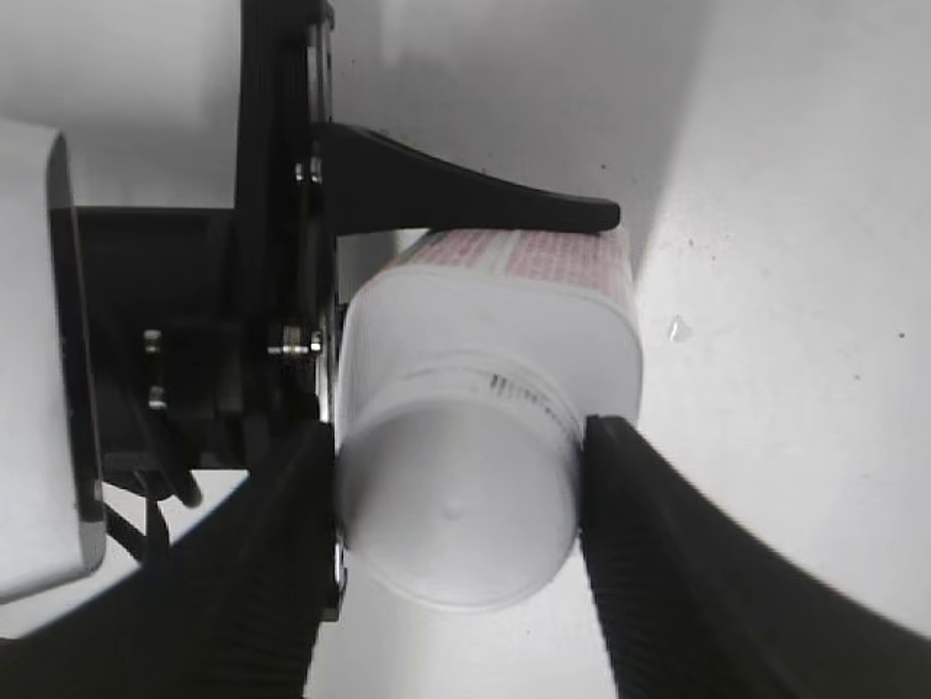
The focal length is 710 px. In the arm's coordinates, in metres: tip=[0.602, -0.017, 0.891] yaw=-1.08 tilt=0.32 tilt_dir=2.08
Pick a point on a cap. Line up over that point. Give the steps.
Cap: pixel (454, 503)
Spot straight below the gripper: (462, 472)
Gap right in the picture ~ 0.002 m
Gap up in the picture ~ 0.004 m
Picture right, in the arm's axes = (cos(yaw), sin(yaw)) = (cos(-1.08), sin(-1.08)) = (0.471, -0.882)
Picture up, in the arm's axes = (-sin(yaw), cos(yaw)) = (0.882, 0.471)
Move = gap right * picture right + gap up * picture up = 0.002 * (0.471, -0.882) + 0.004 * (0.882, 0.471) = (0.004, 0.000) m
Target = tip + move = (0.602, -0.017) + (0.004, 0.000) = (0.606, -0.017) m
Distance to move = sqrt(0.004**2 + 0.000**2) = 0.004 m
Already lined up (within 0.02 m)? 0.004 < 0.02, so yes
